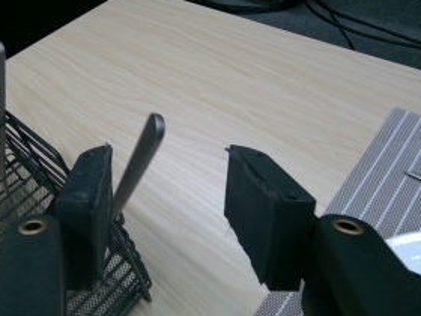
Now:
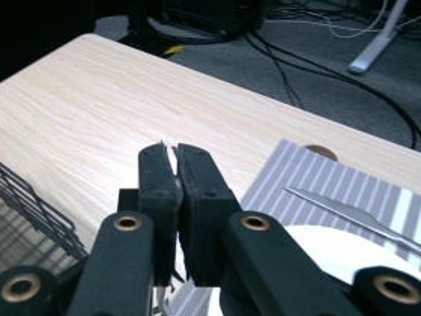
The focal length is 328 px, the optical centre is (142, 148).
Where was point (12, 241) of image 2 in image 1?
hidden
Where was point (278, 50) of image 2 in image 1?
[346, 18]
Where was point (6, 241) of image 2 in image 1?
hidden
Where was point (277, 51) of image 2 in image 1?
[344, 19]
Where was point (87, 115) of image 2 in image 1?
[134, 77]
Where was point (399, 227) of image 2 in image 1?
out of view
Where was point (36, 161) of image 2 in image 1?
[73, 130]
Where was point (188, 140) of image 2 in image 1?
[262, 108]
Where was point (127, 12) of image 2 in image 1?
out of view
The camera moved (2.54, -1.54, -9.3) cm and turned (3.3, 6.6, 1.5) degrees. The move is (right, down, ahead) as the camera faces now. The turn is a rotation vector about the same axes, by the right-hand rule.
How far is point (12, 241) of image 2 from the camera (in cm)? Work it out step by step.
Match in image 1: hidden, so can't triangulate
Depth ≈ 39.6 cm
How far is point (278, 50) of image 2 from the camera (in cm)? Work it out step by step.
Match in image 1: (346, 18)
Lens distortion: small
Corrected for the turn = (346, 18) rotated by (-3.3, -6.6, -1.5) degrees = (291, 42)
Disparity in x = 291 - 278 = 13 px
Pixels from centre = 291 - 142 = 149 px
Depth = (focal length * move right - pixels from centre * move ahead) / disparity = (328 * 2.54 - 149 * (-9.3)) / 13 = (833.12 - (-1385.7)) / 13 = 2218.82 / 13 = 170.7 cm
